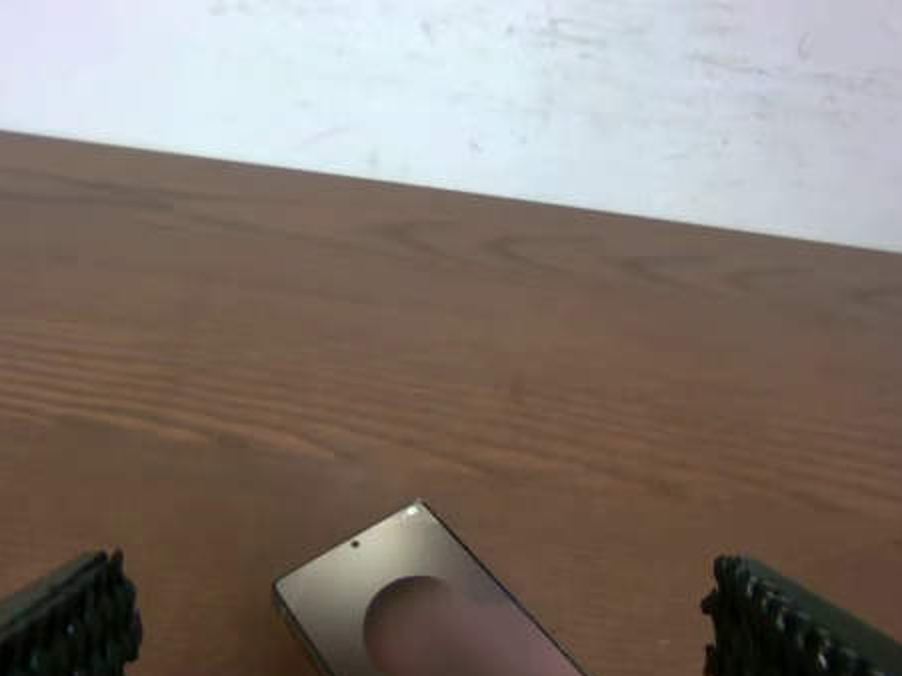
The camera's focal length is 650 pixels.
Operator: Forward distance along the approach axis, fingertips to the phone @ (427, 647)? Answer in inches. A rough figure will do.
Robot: Looks like 4 inches.
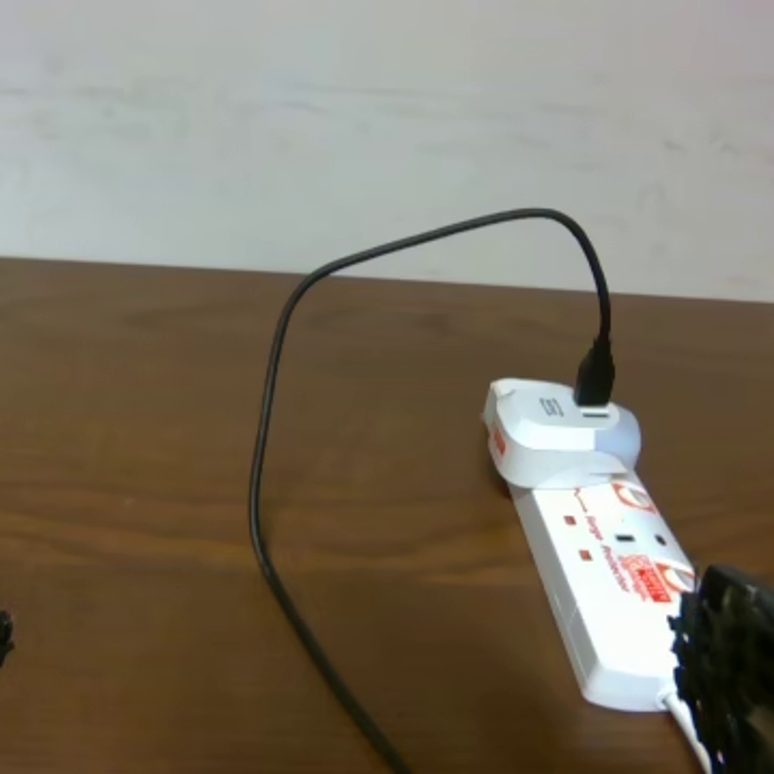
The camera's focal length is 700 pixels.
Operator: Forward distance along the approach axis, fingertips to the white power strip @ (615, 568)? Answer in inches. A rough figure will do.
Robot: Looks like 7 inches.
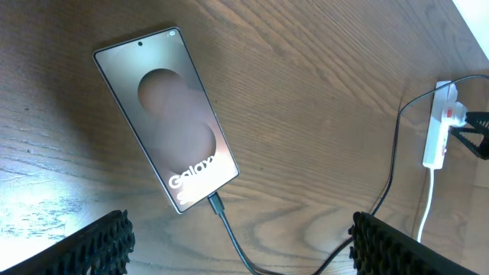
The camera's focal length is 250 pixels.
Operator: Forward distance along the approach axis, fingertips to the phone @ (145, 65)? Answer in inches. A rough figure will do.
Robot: Looks like 6 inches.
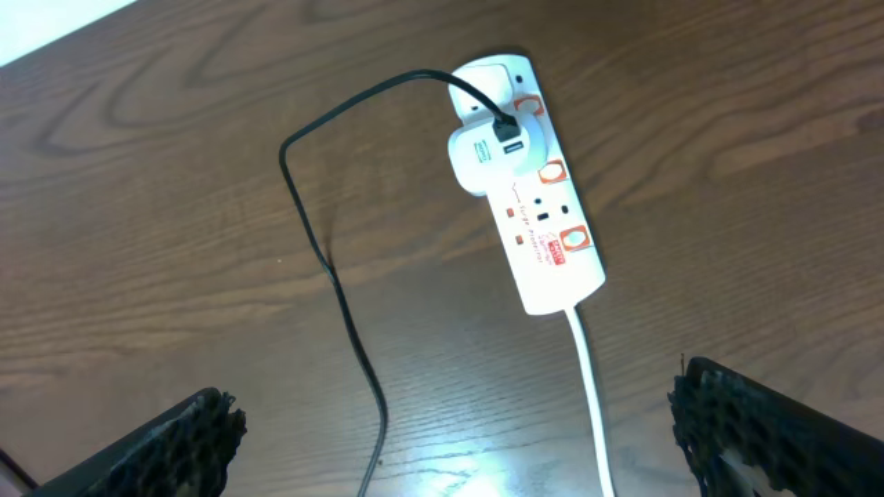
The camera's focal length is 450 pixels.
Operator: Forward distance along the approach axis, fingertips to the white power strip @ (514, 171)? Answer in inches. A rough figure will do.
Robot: Looks like 9 inches.
